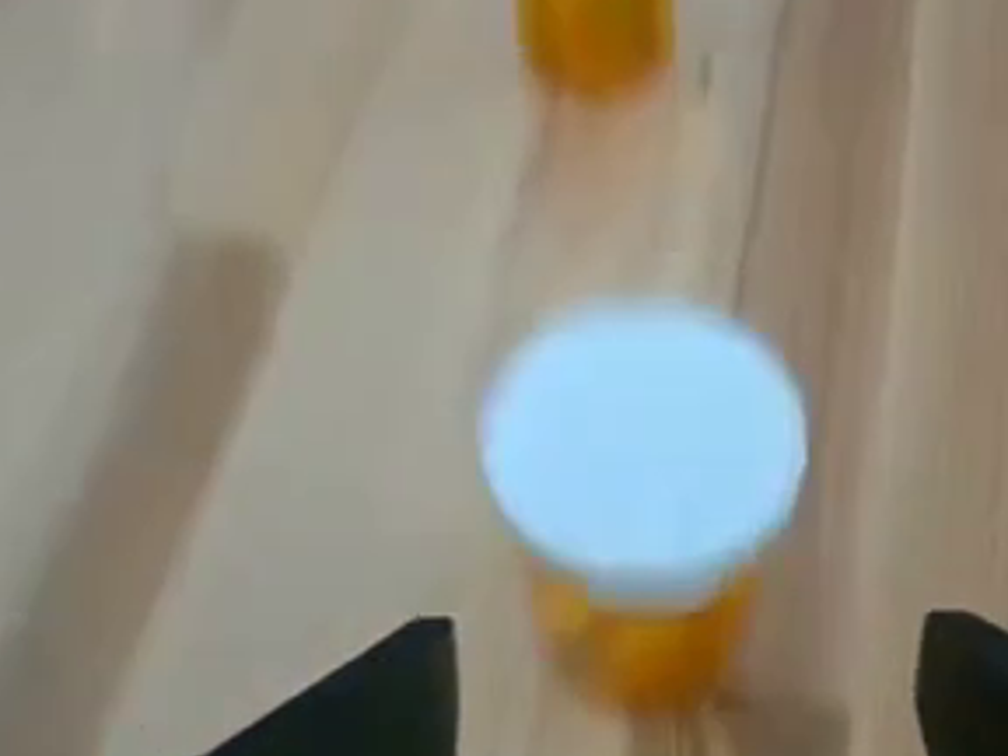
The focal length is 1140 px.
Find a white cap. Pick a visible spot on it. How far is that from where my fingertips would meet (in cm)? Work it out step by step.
Where the fingertips would meet: at (702, 669), depth ≈ 11.0 cm
White cap: at (645, 411), depth ≈ 15.5 cm
Forward = object depth - fingertip depth = 15.5 - 11.0 = 4.5 cm
Right of the fingertips ≈ -0.3 cm
Down from the fingertips ≈ -2.7 cm
Straight-line distance = √(forward² + right² + down²) = √(4.5² + (-0.3)² + (-2.7)²) = 5.3 cm
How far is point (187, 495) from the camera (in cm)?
22.9
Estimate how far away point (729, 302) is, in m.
0.249
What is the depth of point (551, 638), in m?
0.211
